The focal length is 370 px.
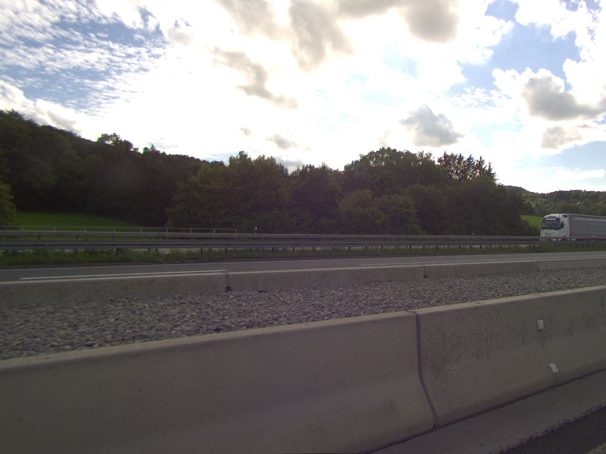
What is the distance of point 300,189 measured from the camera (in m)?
44.1

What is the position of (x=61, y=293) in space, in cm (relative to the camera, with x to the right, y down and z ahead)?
(-250, 66, 402)

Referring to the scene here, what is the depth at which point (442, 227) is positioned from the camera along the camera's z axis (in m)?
61.5

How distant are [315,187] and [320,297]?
4197 centimetres

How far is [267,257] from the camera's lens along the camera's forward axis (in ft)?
66.4

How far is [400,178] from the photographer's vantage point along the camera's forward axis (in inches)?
2928

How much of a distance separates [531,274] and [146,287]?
6.70m

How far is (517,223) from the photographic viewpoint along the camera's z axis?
201ft

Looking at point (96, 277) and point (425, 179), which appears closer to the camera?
point (96, 277)

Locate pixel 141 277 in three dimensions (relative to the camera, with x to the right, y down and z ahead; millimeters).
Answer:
(-1837, 550, 4370)

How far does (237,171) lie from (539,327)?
3910 cm

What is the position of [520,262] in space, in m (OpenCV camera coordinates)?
(4.71, 0.74, 7.82)

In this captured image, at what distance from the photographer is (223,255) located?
63.2ft

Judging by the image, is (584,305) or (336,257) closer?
(584,305)

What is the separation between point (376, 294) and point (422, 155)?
242ft

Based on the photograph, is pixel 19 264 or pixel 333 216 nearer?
pixel 19 264

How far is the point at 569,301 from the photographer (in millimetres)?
4091

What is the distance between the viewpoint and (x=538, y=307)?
3.87 meters

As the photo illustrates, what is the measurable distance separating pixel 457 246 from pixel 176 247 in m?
20.2

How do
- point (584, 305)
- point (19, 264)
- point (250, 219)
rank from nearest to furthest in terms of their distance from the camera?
point (584, 305) < point (19, 264) < point (250, 219)

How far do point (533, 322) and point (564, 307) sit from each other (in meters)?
0.67

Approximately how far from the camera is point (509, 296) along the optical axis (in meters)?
4.83

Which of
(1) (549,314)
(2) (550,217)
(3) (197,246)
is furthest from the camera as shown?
(2) (550,217)
